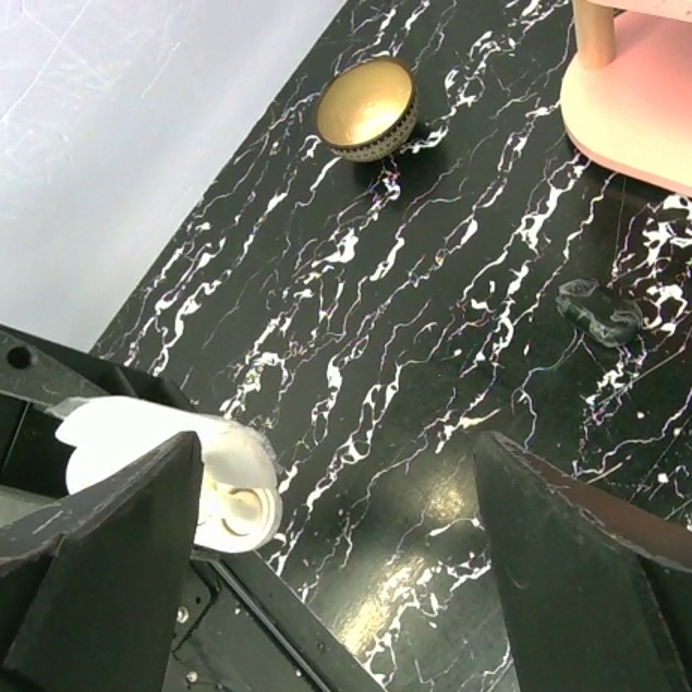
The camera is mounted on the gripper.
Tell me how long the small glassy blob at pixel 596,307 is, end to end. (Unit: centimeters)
6.8
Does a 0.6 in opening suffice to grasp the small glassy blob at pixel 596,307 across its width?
no
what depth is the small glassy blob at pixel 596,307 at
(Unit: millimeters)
457
